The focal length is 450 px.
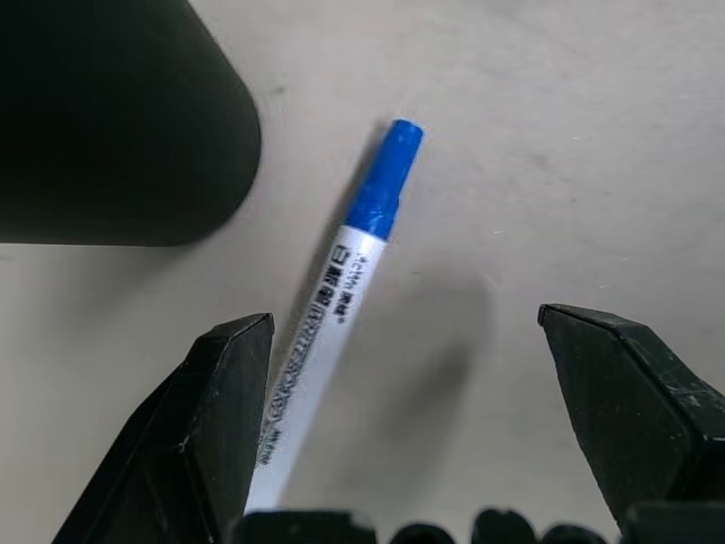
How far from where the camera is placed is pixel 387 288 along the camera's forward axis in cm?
12.4

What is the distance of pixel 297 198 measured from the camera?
12.6cm

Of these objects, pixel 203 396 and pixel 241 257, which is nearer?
pixel 203 396

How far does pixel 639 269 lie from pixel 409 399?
71 mm

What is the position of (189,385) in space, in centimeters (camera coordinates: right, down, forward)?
(-2.7, 1.7, 6.8)

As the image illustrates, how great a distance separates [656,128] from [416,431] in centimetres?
10.5

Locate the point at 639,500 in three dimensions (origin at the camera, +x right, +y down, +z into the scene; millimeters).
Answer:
(44, 36, 70)

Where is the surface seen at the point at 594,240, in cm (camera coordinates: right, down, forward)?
(6.2, -0.9, 11.9)

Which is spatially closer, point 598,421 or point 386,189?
point 598,421

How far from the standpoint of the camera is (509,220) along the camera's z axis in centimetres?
12.1

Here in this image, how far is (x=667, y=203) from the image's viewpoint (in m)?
0.118

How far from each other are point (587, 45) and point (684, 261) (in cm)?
6.4

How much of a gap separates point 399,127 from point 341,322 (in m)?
0.055

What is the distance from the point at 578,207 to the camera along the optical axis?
11.9 cm

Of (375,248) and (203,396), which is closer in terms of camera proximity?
(203,396)

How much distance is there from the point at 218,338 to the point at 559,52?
114 millimetres

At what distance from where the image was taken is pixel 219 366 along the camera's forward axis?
0.236ft

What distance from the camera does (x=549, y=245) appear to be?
120 millimetres

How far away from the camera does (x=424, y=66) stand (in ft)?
0.403

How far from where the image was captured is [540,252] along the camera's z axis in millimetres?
120

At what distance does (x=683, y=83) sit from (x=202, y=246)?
14.0 centimetres
